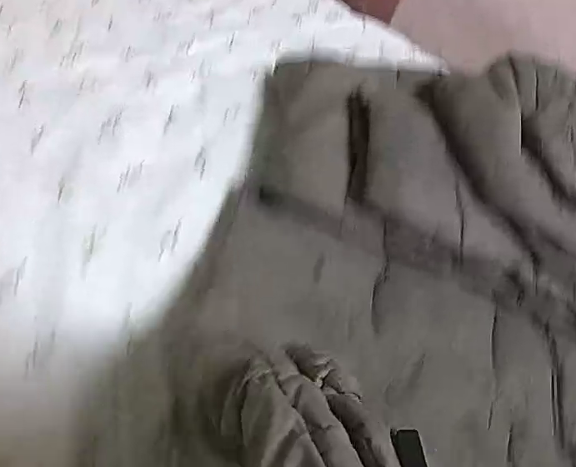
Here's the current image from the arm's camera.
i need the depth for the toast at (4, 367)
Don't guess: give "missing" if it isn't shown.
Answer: missing
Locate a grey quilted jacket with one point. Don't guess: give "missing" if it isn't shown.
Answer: (483, 289)
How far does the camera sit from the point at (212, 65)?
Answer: 44.5 cm.
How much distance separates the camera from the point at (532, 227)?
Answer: 34.5 cm.
